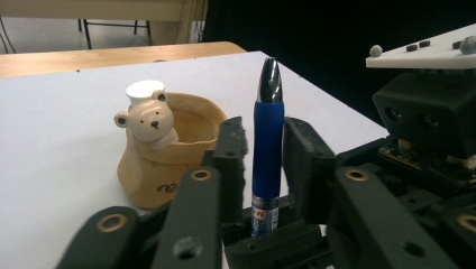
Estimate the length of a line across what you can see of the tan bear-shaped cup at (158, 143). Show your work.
Physical span ≈ 10.1 cm
Edges: (133, 203), (181, 93)
Span in the image = √((181 - 133)² + (203 - 93)²) = 120 px
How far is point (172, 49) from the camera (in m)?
0.513
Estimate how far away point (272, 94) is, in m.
0.100
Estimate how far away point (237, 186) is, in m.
0.079
